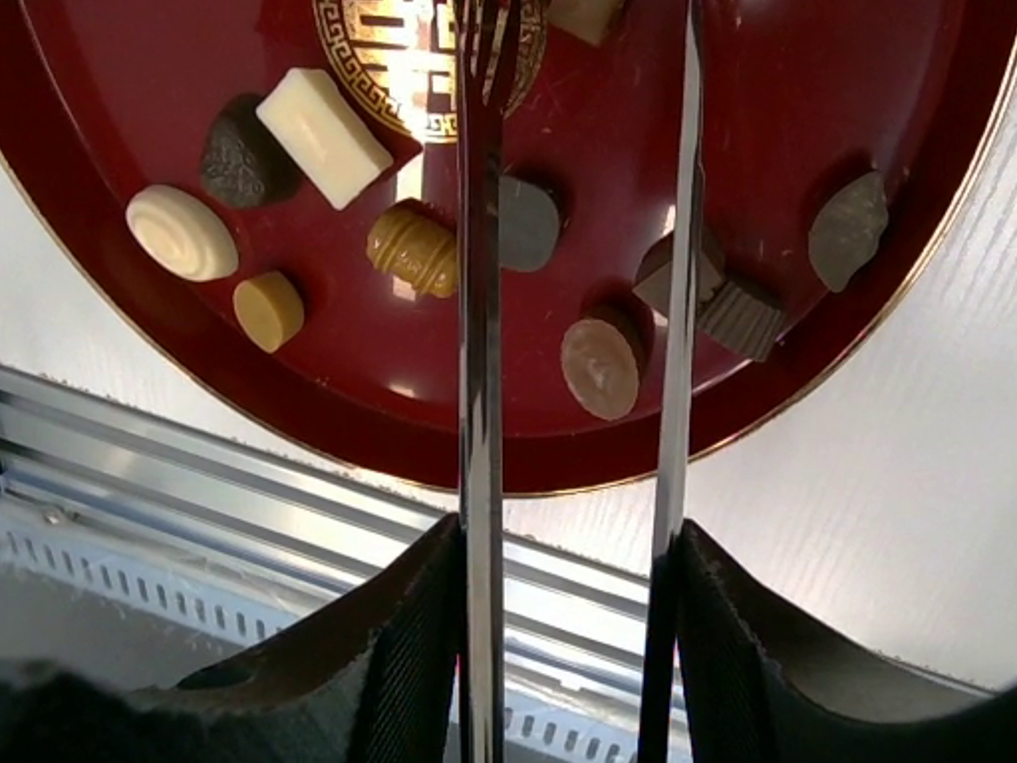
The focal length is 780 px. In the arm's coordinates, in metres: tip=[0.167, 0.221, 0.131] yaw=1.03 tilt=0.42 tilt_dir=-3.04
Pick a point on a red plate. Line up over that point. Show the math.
Red plate: at (847, 68)
Spot straight below the gripper: (568, 530)
Offset right in the picture ≈ 0.042 m
Offset up in the picture ≈ 0.072 m
Picture right, in the arm's axes = (cos(yaw), sin(yaw)) = (cos(1.03), sin(1.03)) = (0.515, 0.857)
Picture up, in the arm's axes = (-sin(yaw), cos(yaw)) = (-0.857, 0.515)
Move = offset right × picture right + offset up × picture up = 0.042 × (0.515, 0.857) + 0.072 × (-0.857, 0.515) = (-0.040, 0.073) m
Target = tip + move = (0.167, 0.221) + (-0.040, 0.073) = (0.127, 0.294) m
Length of the move = √((-0.040)² + 0.073²) = 0.083 m
Already lined up (within 0.02 m)? 0.083 ≥ 0.02, so no
